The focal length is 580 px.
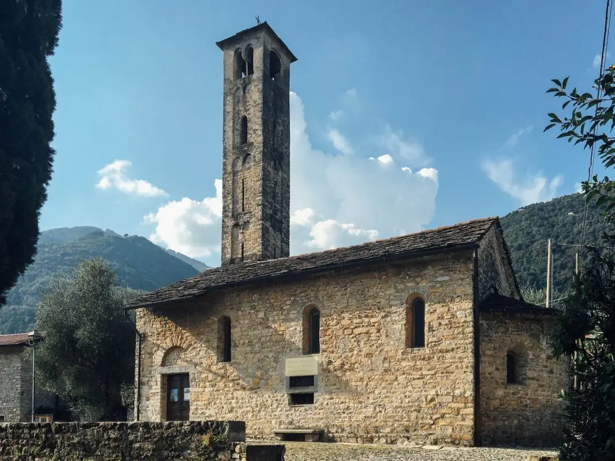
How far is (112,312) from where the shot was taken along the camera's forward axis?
2734 cm

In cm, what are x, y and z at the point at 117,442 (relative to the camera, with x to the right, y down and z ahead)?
(-311, 347, 952)

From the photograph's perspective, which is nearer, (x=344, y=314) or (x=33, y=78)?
(x=33, y=78)

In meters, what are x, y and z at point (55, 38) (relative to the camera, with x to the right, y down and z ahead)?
(-6.01, -4.56, 13.86)

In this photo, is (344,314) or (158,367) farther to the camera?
(158,367)

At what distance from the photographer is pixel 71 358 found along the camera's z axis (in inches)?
1056

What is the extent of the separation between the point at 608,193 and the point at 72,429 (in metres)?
9.02

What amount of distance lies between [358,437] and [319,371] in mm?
1984

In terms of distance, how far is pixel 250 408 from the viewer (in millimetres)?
16578

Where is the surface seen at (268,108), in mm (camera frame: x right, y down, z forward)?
(-1639, -5121, 24328)

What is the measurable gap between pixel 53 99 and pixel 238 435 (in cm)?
919

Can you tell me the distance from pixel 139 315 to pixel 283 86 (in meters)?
12.1

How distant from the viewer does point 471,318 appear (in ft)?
45.1

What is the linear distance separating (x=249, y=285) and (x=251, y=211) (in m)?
6.24

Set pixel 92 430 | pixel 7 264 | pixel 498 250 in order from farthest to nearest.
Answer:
pixel 498 250 > pixel 7 264 > pixel 92 430

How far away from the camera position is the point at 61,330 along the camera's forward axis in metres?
26.8

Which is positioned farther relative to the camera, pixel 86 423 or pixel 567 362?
pixel 567 362

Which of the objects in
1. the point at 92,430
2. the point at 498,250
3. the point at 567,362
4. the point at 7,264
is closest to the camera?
the point at 92,430

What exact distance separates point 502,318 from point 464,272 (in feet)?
4.97

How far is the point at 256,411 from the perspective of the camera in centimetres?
1645

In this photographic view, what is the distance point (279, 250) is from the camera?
931 inches

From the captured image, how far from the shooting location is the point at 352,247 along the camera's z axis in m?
17.1

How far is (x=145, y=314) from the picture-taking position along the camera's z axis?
19.5 m
